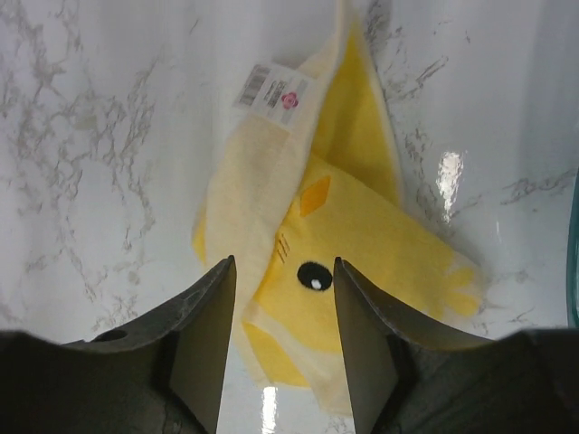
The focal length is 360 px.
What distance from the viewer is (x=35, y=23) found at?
263 mm

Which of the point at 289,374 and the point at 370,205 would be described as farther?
the point at 289,374

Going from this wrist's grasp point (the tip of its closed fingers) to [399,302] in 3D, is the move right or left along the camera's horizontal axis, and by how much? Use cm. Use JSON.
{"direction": "right", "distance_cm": 3.3}

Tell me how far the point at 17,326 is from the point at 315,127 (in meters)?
0.42

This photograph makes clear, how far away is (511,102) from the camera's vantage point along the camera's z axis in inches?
7.31

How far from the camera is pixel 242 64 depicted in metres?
0.23

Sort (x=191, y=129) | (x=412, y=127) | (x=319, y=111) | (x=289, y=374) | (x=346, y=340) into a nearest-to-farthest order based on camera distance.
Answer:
(x=346, y=340) → (x=319, y=111) → (x=412, y=127) → (x=191, y=129) → (x=289, y=374)

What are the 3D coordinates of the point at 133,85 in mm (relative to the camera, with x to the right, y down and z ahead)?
(-112, -96, 254)

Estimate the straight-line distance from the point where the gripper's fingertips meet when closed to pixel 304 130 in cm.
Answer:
7.5

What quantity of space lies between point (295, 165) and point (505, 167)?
0.12 meters

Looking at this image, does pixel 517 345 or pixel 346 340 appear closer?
pixel 517 345

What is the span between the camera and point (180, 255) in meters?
0.29

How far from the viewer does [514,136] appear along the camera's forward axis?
190 millimetres

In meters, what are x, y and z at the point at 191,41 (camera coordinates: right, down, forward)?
(-0.063, -0.116, 0.230)

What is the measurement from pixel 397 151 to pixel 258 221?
0.09 metres

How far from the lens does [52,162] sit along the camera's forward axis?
0.30 metres

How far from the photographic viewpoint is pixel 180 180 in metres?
0.27

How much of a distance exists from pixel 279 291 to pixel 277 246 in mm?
31

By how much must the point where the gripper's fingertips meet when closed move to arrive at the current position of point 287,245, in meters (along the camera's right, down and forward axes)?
(0.002, -0.005, 0.055)

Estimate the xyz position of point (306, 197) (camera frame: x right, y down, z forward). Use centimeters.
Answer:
(1.0, -1.1, 19.5)

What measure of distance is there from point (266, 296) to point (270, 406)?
141 mm

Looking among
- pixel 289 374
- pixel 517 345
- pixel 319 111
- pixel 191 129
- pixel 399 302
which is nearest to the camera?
pixel 517 345

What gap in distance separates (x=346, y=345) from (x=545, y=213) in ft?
0.51

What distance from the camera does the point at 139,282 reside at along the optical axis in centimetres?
31.2

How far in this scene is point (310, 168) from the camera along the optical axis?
19.7cm

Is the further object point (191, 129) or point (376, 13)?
point (191, 129)

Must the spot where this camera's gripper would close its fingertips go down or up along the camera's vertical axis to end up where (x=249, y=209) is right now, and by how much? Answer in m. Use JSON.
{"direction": "up", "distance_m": 0.026}
